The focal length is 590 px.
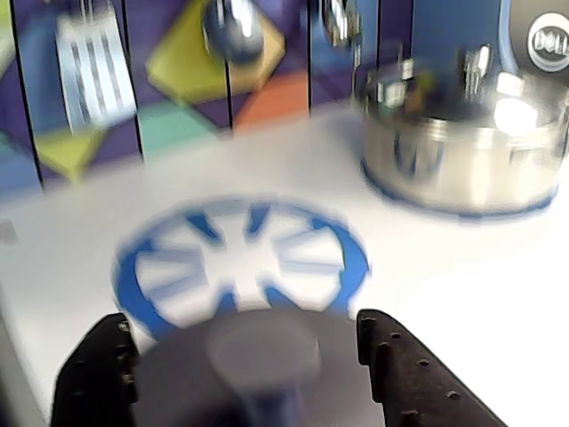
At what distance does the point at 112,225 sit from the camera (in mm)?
255

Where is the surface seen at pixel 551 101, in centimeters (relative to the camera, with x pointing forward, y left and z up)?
(26.3, -11.5, 5.1)

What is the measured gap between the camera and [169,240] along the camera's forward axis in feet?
0.79

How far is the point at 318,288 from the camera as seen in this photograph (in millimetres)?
206

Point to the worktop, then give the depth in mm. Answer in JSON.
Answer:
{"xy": [427, 294], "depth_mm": 202}

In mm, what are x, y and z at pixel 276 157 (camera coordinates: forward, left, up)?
(315, 15, 28)

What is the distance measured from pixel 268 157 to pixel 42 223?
0.12 meters

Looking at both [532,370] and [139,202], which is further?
[139,202]

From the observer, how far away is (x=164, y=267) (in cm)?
22.3

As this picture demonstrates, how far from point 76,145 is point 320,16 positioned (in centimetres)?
16.0

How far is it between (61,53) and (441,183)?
0.19m

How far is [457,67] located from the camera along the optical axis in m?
0.29

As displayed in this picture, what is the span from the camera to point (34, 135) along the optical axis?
11.06 inches

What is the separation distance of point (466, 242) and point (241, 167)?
12.7 centimetres

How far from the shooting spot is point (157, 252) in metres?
0.23

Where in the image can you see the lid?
(258, 374)

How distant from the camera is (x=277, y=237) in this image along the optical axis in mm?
239

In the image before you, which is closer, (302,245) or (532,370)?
(532,370)
